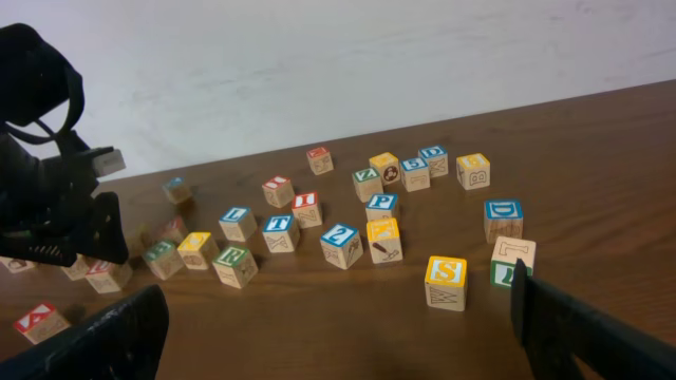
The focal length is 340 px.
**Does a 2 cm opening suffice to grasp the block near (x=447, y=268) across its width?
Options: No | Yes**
No

